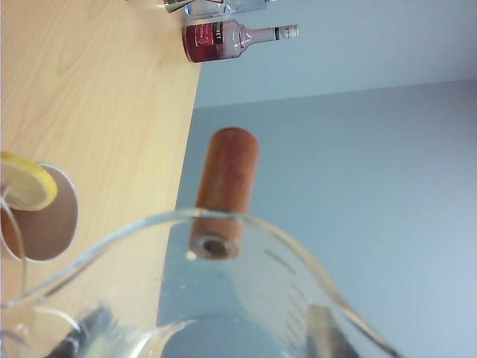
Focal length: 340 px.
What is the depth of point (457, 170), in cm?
160.7
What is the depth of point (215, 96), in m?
2.25
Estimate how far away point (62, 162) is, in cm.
40.3
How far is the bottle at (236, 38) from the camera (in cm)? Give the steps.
Real size: about 27.3 cm
Edges: (184, 45), (298, 30)
Size in pixels = sqrt((298 - 184)^2 + (45 - 30)^2) = 115 px
Depth = focal length * real size / size in pixels = 340 * 27.3 / 115 = 80.7 cm
